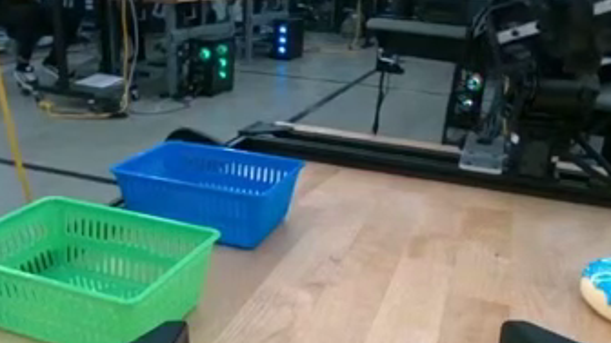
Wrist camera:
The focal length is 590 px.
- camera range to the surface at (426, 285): 0.48 meters
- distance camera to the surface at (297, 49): 5.35 meters
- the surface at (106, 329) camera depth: 0.34 meters
